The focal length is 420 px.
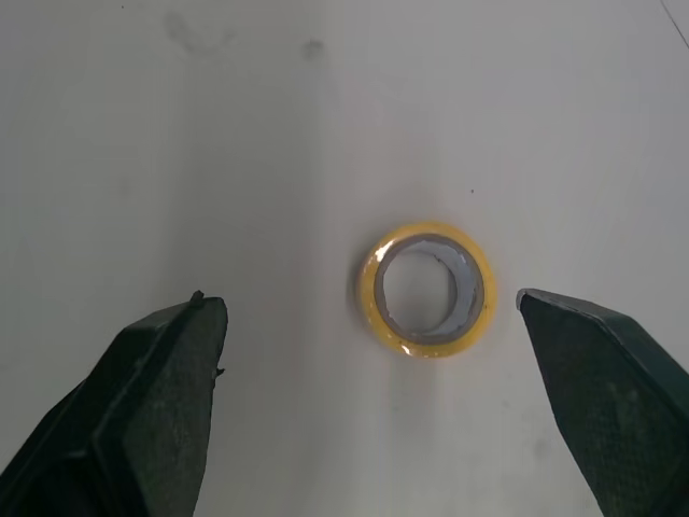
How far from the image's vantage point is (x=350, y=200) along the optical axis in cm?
15.2

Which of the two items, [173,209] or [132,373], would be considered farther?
[173,209]

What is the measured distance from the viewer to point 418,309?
0.484ft

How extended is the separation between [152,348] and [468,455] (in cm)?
11.4

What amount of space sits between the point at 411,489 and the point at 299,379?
51 millimetres

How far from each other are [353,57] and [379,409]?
0.128 meters

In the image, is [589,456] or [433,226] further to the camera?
[433,226]

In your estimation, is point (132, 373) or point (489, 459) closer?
point (132, 373)

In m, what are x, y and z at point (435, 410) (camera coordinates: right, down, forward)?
(0.030, 0.051, 0.142)

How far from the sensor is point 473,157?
0.157m

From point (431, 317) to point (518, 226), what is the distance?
0.152 feet

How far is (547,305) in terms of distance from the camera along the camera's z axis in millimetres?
88

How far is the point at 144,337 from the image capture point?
0.068 metres

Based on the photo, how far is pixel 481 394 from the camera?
0.143 metres

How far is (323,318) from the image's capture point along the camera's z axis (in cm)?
14.5

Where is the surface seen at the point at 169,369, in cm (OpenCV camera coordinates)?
(-2.8, 1.7, 6.7)

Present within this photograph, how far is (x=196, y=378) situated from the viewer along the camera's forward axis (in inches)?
3.09

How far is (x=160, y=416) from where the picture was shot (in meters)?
0.063

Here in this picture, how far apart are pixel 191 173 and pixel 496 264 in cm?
11.3

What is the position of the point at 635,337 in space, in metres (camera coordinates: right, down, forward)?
(0.046, 0.012, 0.067)
